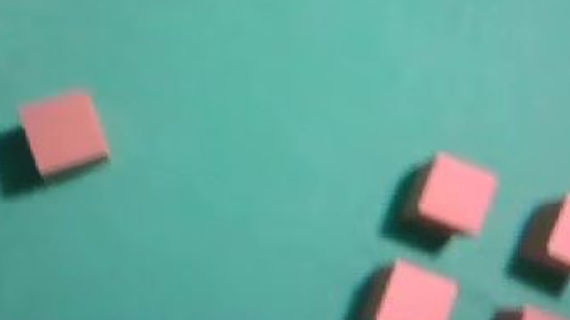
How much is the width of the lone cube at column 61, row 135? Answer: 3.1 centimeters
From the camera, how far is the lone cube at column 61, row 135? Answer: 34.6 centimeters
